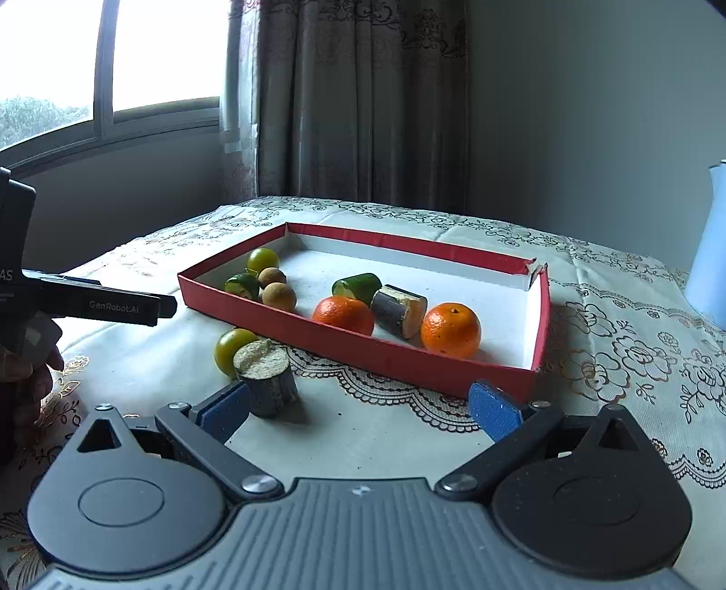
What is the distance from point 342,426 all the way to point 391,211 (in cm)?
48.8

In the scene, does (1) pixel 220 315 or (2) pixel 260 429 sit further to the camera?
(1) pixel 220 315

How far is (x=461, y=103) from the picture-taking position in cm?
111.3

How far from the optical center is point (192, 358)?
23.0 cm

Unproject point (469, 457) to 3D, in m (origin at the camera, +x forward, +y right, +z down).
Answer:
(0.160, 0.057, 0.086)

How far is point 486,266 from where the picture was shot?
0.337 metres

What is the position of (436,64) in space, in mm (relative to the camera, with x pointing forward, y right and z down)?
(979, 258, -809)

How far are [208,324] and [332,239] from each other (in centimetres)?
18.7

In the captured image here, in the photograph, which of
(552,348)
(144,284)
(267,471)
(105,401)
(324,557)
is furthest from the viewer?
(144,284)

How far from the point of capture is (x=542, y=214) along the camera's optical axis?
103.2 cm

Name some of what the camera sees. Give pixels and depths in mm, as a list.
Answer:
- red box (363, 351): 212 mm
- round green fruit (232, 345): 203 mm

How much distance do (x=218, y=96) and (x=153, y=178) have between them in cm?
29.5

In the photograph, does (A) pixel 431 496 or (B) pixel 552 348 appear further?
(B) pixel 552 348

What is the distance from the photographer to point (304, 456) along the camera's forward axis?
162mm

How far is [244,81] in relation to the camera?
2.290ft

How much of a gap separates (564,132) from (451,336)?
1.045 meters

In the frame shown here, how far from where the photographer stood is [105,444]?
6.7cm

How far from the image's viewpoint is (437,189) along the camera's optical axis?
1220 mm
